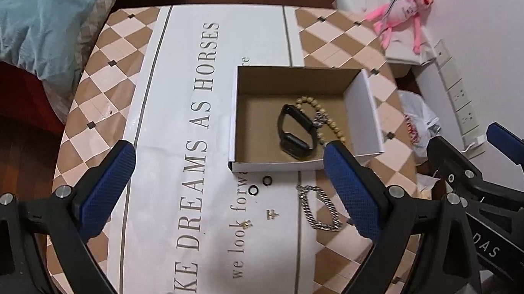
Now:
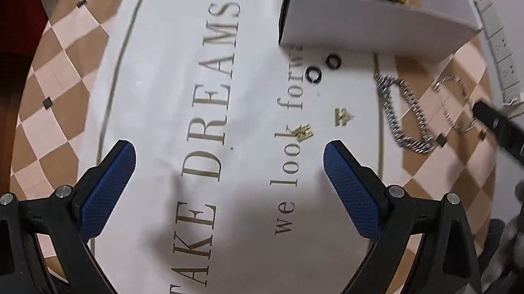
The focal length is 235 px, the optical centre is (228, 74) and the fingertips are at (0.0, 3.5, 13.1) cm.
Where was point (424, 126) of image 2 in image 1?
[335, 214]
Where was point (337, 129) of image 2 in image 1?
[268, 221]
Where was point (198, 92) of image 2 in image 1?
[182, 201]
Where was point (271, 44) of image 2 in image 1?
[226, 171]
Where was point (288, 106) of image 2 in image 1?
[237, 209]
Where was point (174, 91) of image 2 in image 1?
[168, 200]
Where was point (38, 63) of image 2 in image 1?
[63, 167]
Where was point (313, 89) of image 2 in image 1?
[252, 199]
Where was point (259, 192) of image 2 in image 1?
[221, 256]
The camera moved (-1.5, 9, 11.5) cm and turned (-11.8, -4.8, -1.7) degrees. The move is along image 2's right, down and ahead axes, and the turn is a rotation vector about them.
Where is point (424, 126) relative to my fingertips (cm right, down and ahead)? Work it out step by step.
In image 1: (335, 214)
Lens distortion: too large to triangulate
Estimated depth ≈ 15.0 cm
Right of the camera ≈ 17.3 cm
Down from the camera ≈ 4.6 cm
From the fingertips = (right, down, depth) - fingertips = (17.3, 4.6, 15.0) - (0.0, 3.5, 13.1) = (17.3, 1.1, 1.9) cm
Would the fingertips close on that exact spot? no
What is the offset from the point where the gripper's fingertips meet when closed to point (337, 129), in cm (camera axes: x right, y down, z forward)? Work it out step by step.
In image 1: (268, 221)
Lens distortion: large, but it has little effect on this depth
Corrected for the turn = (268, 221) rotated by (11.8, 4.8, 1.7) degrees = (280, 164)
Parallax in x = 280 - 337 = -57 px
Pixels from centre = 280 - 228 = 52 px
Depth = (focal length × move right - pixels from centre × move ahead) / parallax = (235 × (-1.5) - 52 × 11.5) / (-57) = (-352.5 - 598) / (-57) = -950.5 / (-57) = 16.7 cm
Right of the camera ≈ 8.6 cm
Down from the camera ≈ 4.3 cm
From the fingertips = (right, down, depth) - fingertips = (8.6, 4.3, 16.7) - (0.0, 3.5, 13.1) = (8.6, 0.8, 3.6) cm
Would the fingertips close on that exact spot? no
